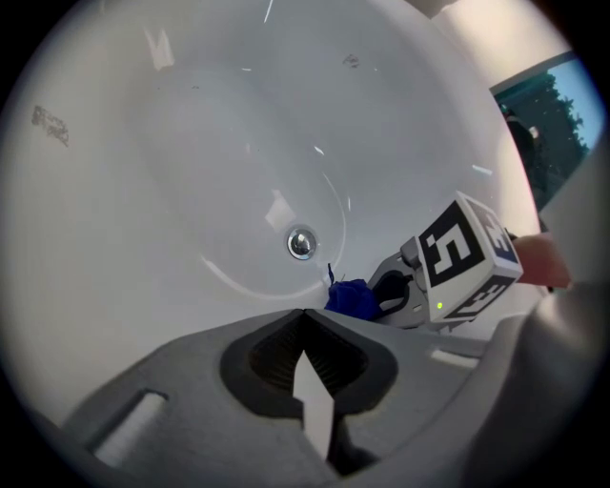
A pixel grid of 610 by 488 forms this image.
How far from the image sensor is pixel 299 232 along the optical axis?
312 millimetres

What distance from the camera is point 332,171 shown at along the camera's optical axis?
32.4 cm

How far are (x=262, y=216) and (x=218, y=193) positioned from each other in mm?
101

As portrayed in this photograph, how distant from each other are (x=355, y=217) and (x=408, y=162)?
0.181m

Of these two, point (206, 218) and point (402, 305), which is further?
point (206, 218)

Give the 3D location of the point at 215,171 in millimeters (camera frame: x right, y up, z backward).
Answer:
(-182, 146, -249)

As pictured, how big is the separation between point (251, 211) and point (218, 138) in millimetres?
188

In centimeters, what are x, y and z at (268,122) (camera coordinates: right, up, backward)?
(-9.0, 29.3, -28.6)

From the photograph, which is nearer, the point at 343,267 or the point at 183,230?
the point at 183,230

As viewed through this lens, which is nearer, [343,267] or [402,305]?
[402,305]

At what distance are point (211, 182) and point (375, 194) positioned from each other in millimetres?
362

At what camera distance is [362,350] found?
0.174 feet

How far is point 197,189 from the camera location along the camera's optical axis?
23.5cm

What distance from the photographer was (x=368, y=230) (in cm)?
33.5

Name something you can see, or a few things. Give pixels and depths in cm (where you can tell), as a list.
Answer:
- cloth [353,296]: 18.5 cm
- glass pane [548,123]

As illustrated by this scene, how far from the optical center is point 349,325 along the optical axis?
7.4 centimetres

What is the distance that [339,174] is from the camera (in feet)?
1.065

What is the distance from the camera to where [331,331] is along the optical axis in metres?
0.072
